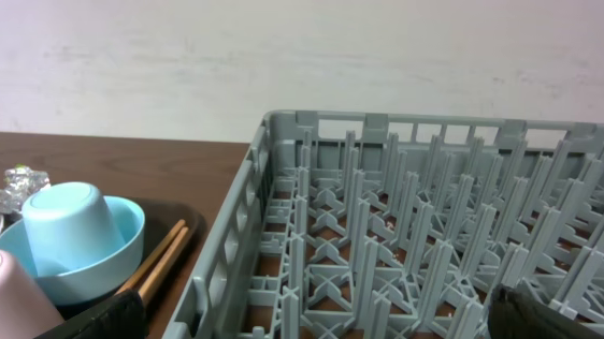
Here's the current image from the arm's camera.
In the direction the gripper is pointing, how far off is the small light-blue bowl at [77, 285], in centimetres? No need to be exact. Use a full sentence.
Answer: Depth-wise, along the approach, the small light-blue bowl at [77, 285] lies in front of the fingers by 15 cm.
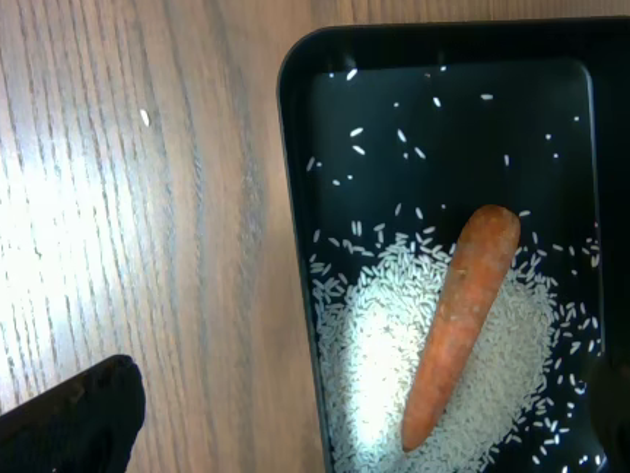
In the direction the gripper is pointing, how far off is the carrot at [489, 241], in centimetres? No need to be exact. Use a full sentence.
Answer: Depth-wise, along the approach, the carrot at [489, 241] lies in front of the fingers by 12 cm.
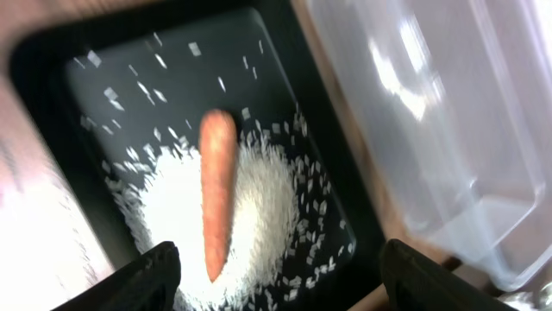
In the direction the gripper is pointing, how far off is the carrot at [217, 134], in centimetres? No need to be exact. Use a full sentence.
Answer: Depth-wise, along the approach, the carrot at [217, 134] lies in front of the fingers by 12 cm.
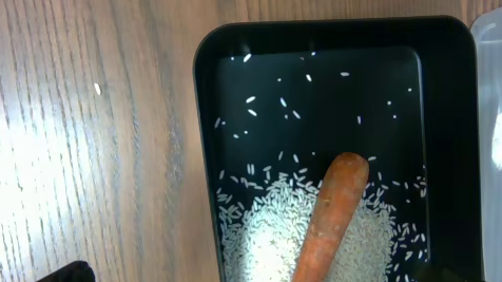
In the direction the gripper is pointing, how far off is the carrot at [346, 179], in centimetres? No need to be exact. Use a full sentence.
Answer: Depth-wise, along the approach, the carrot at [346, 179] lies in front of the fingers by 12 cm.
